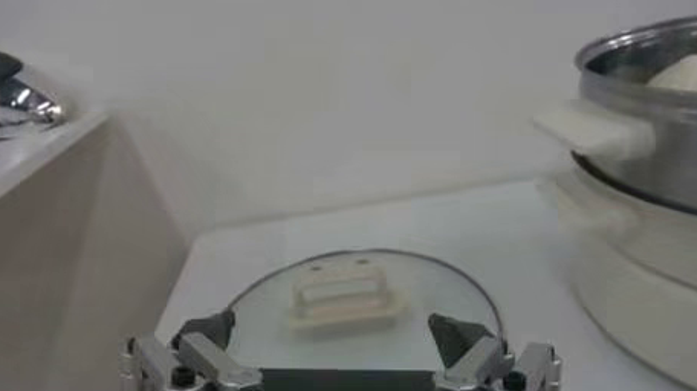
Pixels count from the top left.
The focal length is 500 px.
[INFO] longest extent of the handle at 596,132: 7.7 cm
